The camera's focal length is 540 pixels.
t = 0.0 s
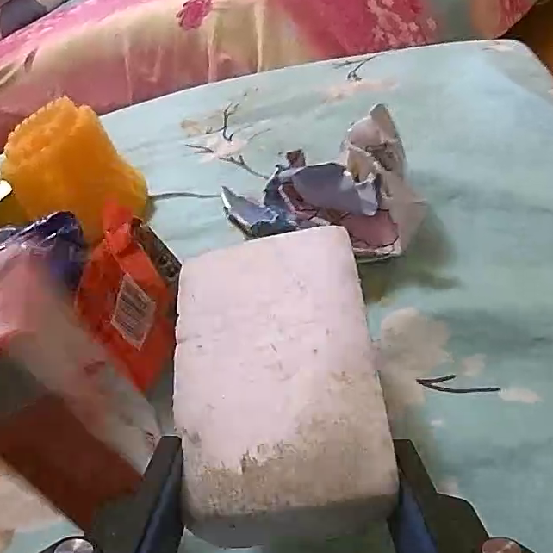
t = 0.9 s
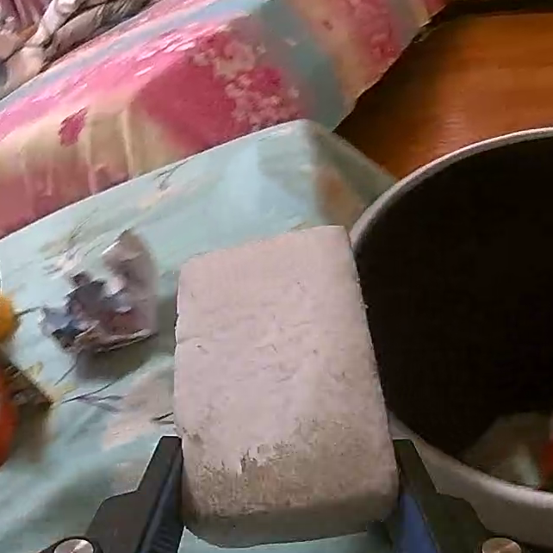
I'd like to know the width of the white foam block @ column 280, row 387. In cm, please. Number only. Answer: 4.4
